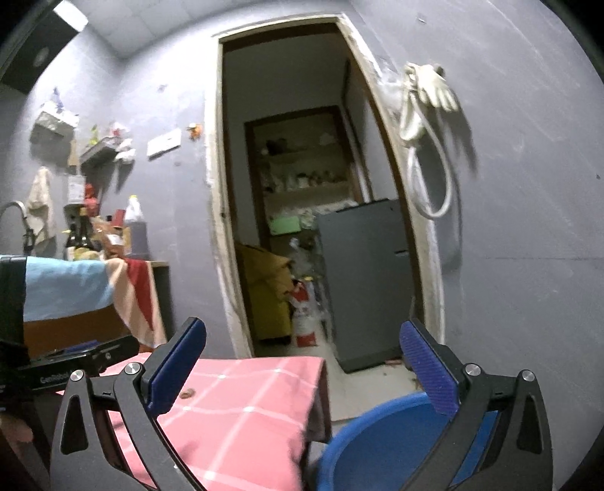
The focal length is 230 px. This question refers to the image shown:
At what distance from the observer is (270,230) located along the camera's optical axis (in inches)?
76.33

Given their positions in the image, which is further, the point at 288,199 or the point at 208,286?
the point at 288,199

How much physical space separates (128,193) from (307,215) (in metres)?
1.464

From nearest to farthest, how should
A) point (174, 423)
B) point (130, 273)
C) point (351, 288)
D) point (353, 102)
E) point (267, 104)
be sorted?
point (174, 423)
point (130, 273)
point (351, 288)
point (353, 102)
point (267, 104)

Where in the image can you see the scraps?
(187, 395)

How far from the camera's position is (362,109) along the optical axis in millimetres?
1456

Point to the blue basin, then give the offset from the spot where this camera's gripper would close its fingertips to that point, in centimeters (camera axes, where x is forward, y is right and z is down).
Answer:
(385, 434), offset (14.1, 13.9, 26.2)

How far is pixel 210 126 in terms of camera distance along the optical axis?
0.789m

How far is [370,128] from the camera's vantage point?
4.695 ft

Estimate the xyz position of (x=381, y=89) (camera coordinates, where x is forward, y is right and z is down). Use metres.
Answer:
(0.700, 0.317, -0.630)

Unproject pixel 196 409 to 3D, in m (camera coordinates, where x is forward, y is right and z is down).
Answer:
(0.233, -0.137, 0.211)

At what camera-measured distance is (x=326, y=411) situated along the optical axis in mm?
404

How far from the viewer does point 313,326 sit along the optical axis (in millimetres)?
1640

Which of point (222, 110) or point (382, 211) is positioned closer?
point (222, 110)

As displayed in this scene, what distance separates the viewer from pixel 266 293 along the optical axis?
1.693 m

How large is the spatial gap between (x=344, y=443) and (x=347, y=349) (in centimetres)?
91.0

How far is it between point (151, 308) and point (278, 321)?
1175 mm

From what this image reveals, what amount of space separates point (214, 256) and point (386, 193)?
120.6cm

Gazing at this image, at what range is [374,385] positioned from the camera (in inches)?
37.09
